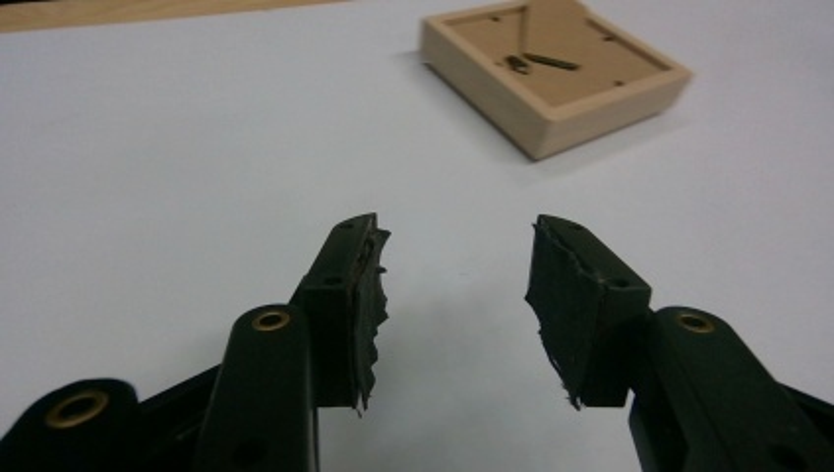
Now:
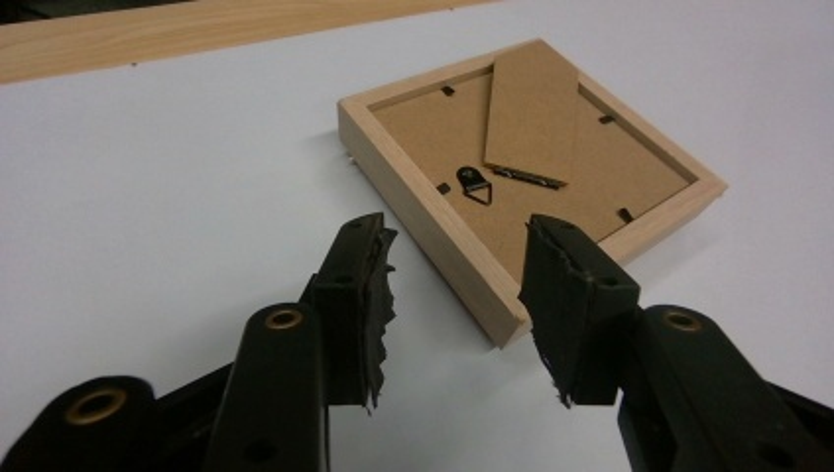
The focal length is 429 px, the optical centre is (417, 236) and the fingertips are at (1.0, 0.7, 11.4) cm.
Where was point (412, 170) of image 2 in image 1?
[477, 52]
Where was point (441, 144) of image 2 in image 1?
[494, 44]
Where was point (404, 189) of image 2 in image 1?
[471, 64]
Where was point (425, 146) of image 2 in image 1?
[484, 44]
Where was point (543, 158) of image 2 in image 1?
[565, 52]
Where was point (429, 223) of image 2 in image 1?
[489, 81]
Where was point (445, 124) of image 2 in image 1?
[495, 36]
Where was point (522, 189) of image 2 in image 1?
[549, 69]
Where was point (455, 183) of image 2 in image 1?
[505, 63]
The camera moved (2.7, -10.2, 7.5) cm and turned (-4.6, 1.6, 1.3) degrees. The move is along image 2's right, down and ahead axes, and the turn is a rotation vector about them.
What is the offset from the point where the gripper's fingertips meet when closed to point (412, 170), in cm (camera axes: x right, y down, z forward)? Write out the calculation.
In image 1: (477, 52)
Lens distortion: small
Without the rotation = (477, 52) rotated by (4.6, -1.6, -1.3) degrees = (462, 9)
Parallax in y = 9 - 170 = -161 px
Pixels from centre = 9 - 236 = -227 px
Depth = (focal length · move down - pixels from centre · move ahead) / parallax = (429 · (-10.2) - (-227) · 7.5) / (-161) = (-4375.8 - (-1702.5)) / (-161) = -2673.3 / (-161) = 16.6 cm
Right of the camera = (x - centre x) · depth / focal length = (412 - 417) · 16.6 / 429 = -0.2 cm
Down from the camera = (y - centre y) · depth / focal length = (170 - 236) · 16.6 / 429 = -2.6 cm
From the fingertips = (right, down, depth) - fingertips = (-0.2, -2.6, 16.6) - (1.0, 0.7, 11.4) = (-1.2, -3.3, 5.2) cm
Would the fingertips close on that exact spot? no
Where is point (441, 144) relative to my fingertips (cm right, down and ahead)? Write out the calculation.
In image 1: (494, 44)
Lens distortion: small
Without the rotation = (494, 44) rotated by (4.6, -1.6, -1.3) degrees = (480, 0)
Parallax in y = 0 - 144 = -144 px
Pixels from centre = 0 - 236 = -236 px
Depth = (focal length · move down - pixels from centre · move ahead) / parallax = (429 · (-10.2) - (-236) · 7.5) / (-144) = (-4375.8 - (-1770)) / (-144) = -2605.8 / (-144) = 18.1 cm
Right of the camera = (x - centre x) · depth / focal length = (441 - 417) · 18.1 / 429 = 1.0 cm
Down from the camera = (y - centre y) · depth / focal length = (144 - 236) · 18.1 / 429 = -3.9 cm
From the fingertips = (right, down, depth) - fingertips = (1.0, -3.9, 18.1) - (1.0, 0.7, 11.4) = (0.0, -4.6, 6.7) cm
Would the fingertips close on that exact spot? no
